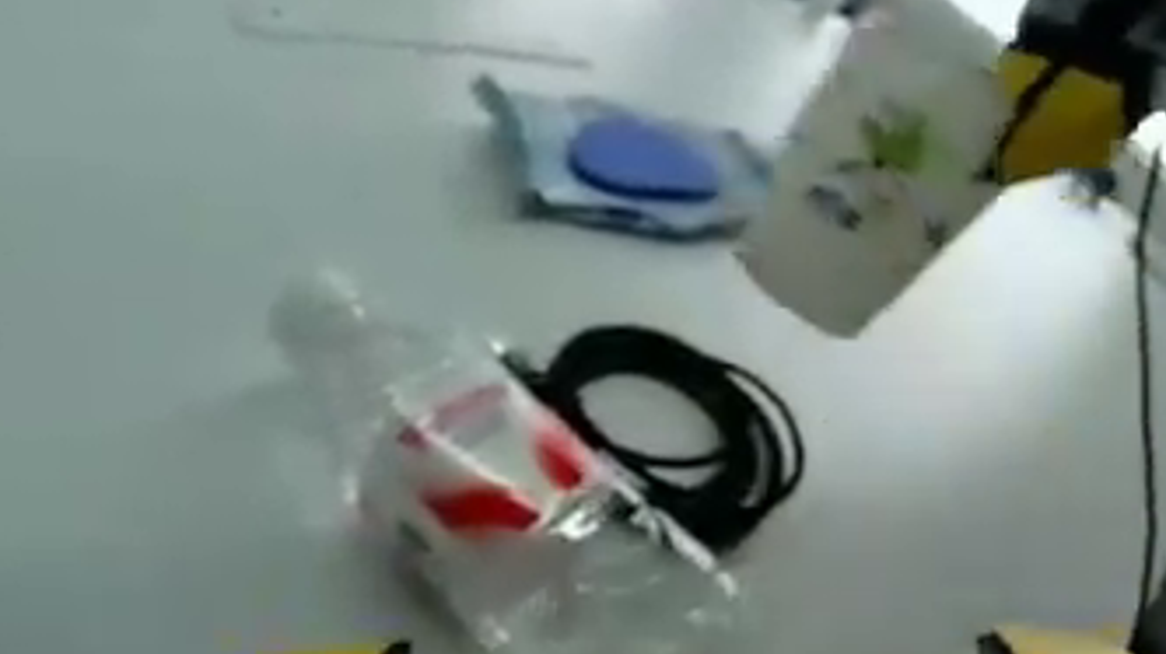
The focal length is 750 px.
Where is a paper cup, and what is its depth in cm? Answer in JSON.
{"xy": [880, 166], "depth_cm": 19.5}
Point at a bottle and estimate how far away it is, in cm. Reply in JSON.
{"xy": [516, 526], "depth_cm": 17.1}
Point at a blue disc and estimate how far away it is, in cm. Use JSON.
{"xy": [632, 159], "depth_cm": 44.5}
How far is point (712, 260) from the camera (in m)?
0.425
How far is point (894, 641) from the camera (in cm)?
26.4
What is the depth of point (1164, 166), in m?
1.898
